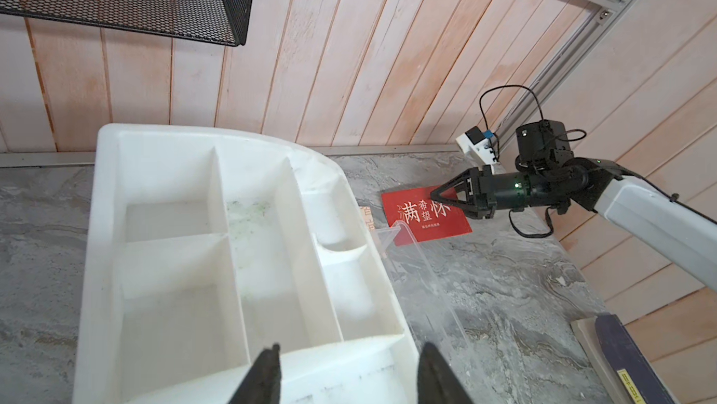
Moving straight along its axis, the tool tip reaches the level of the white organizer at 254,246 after 13 cm.
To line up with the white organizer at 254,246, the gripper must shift left.
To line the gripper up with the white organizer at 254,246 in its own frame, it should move 6 cm left and 7 cm down.
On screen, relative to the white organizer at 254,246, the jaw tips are lower.
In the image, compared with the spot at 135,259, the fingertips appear lower.
